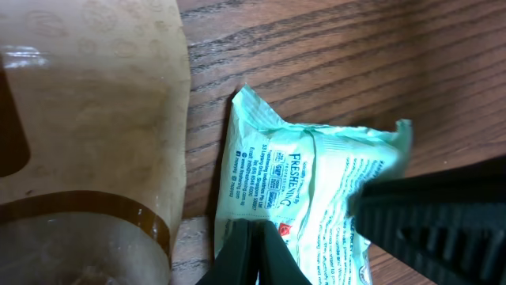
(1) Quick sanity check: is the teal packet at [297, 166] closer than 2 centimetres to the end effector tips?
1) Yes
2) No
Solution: 2
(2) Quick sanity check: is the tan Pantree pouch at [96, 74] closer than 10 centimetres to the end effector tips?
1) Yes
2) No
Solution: 1
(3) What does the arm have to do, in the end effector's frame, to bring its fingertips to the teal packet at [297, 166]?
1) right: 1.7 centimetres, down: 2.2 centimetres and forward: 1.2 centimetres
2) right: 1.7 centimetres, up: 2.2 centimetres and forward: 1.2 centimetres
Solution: 2
